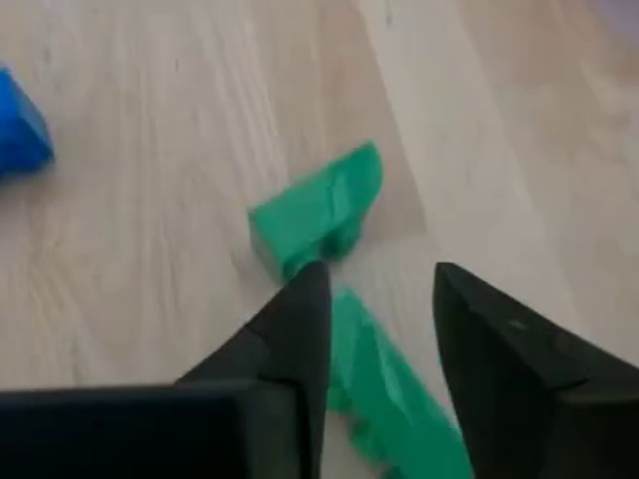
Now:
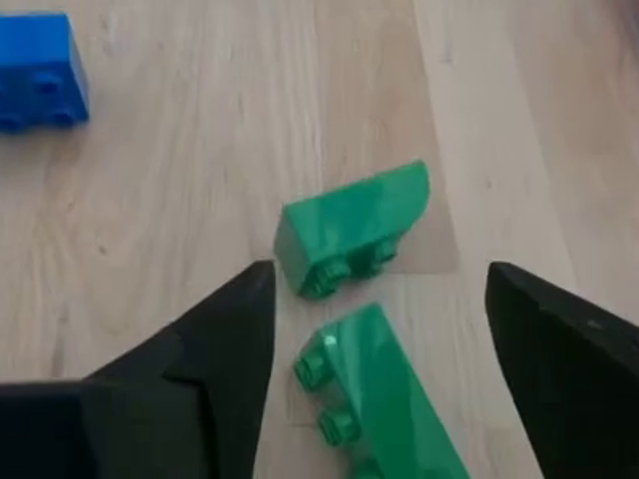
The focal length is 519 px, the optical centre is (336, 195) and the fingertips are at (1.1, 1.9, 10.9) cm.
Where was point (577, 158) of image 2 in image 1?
[528, 92]
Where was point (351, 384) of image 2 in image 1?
[340, 361]
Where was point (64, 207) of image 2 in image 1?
[51, 245]
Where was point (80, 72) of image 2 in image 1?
[35, 117]
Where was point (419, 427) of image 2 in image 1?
[402, 390]
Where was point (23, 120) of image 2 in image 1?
out of view
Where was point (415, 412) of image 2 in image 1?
[396, 379]
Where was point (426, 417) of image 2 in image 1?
[407, 381]
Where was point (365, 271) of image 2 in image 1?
[335, 254]
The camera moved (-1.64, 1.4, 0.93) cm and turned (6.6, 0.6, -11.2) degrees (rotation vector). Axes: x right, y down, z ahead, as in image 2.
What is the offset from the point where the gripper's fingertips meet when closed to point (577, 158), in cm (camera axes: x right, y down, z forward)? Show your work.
Match in image 1: (528, 92)
Lens distortion: small
With the camera's turn undone = (528, 92) rotated by (-6.6, -0.6, 11.2) degrees = (530, 191)
Parallax in x = 530 - 577 = -47 px
Pixels from centre = 530 - 336 = 194 px
Depth = (focal length * move right - pixels from centre * move ahead) / parallax = (519 * (-1.64) - 194 * 0.93) / (-47) = (-851.16 - 180.42) / (-47) = -1031.58 / (-47) = 21.9 cm
Right of the camera = (x - centre x) * depth / focal length = (577 - 336) * 21.9 / 519 = 10.2 cm
Down from the camera = (y - centre y) * depth / focal length = (158 - 195) * 21.9 / 519 = -1.6 cm
Offset = (right, down, depth) - fingertips = (10.2, -1.6, 21.9) - (1.1, 1.9, 10.9) = (9.1, -3.5, 11.0) cm
Between the fingers? no
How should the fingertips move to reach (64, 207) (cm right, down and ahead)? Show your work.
Match in image 1: (51, 245)
Lens distortion: small
With the camera's turn undone = (51, 245) rotated by (-6.6, -0.6, 11.2) degrees = (30, 248)
Parallax in y = 248 - 207 = 41 px
Pixels from centre = 248 - 195 = 53 px
Depth = (focal length * move down - pixels from centre * move ahead) / parallax = (519 * 1.4 - 53 * 0.93) / 41 = (726.6 - 49.29) / 41 = 677.31 / 41 = 16.5 cm
Right of the camera = (x - centre x) * depth / focal length = (64 - 336) * 16.5 / 519 = -8.6 cm
Down from the camera = (y - centre y) * depth / focal length = (207 - 195) * 16.5 / 519 = 0.4 cm
Offset = (right, down, depth) - fingertips = (-8.6, 0.4, 16.5) - (1.1, 1.9, 10.9) = (-9.7, -1.5, 5.6) cm
Between the fingers? no
